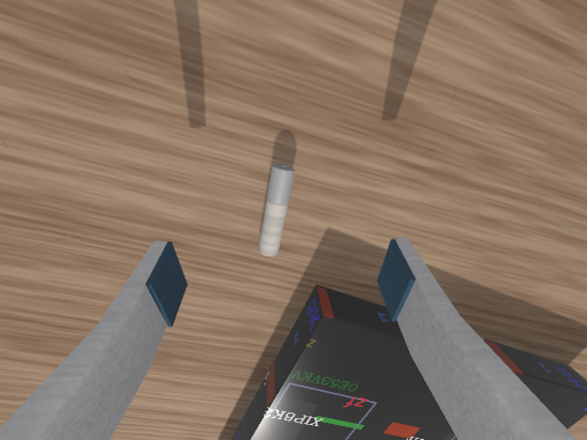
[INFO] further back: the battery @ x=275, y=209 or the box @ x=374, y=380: The box
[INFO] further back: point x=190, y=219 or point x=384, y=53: Point x=190, y=219
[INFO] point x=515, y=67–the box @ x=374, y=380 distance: 17.1 cm
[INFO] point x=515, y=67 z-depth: 11.0 cm
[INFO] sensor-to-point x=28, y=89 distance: 10.1 cm
